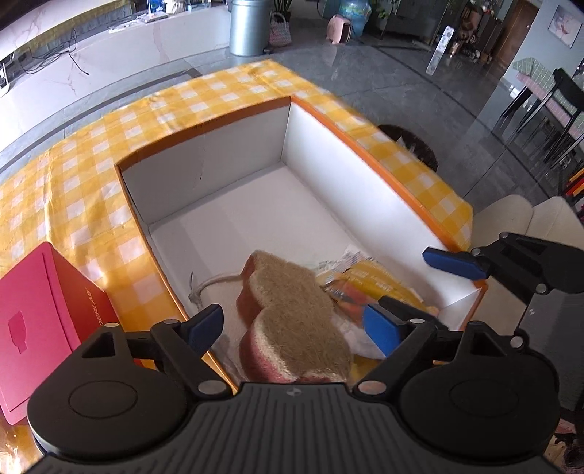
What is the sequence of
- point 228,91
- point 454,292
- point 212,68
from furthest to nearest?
point 212,68, point 228,91, point 454,292

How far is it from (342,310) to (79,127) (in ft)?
4.644

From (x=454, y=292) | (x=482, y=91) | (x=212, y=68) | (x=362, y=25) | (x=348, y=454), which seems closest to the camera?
(x=348, y=454)

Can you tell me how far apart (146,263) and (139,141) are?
8.57 inches

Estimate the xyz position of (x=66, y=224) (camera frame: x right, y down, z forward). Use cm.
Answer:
(-30.8, -2.6, 27.6)

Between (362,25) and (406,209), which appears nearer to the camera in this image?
(406,209)

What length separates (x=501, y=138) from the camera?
1.508m

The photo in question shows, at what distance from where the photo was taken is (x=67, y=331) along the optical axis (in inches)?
4.96

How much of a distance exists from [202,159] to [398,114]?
1.346 metres

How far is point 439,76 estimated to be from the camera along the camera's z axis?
1805 mm

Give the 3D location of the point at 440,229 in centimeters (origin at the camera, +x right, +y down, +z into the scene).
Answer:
(13.5, -1.3, 22.5)

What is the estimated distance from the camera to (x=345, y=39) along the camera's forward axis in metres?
1.656

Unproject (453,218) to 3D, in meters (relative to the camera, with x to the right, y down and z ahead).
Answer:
(0.260, -0.041, 0.386)

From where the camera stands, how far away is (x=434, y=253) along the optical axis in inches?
7.61

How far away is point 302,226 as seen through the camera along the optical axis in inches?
13.00

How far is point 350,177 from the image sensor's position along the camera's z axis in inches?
11.34

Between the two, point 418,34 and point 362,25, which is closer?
point 362,25

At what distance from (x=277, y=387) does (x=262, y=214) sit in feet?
0.918

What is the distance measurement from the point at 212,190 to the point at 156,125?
0.193 meters

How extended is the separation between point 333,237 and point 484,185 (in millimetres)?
1278

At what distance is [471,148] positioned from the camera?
4.223 feet

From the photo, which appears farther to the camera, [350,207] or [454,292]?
[350,207]

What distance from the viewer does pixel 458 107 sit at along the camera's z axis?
61.23 inches
